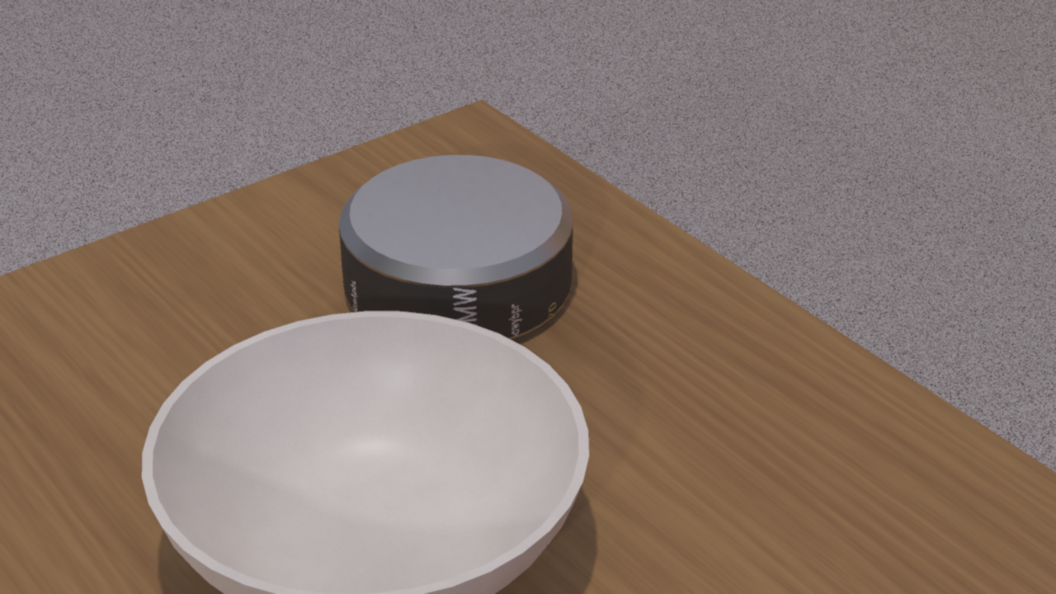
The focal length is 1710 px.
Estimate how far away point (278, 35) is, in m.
2.162
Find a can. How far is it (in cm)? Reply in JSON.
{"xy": [459, 243], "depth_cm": 60.2}
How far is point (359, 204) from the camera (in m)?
0.623
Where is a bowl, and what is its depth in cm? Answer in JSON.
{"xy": [366, 459], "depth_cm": 55.4}
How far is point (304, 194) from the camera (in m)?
0.694
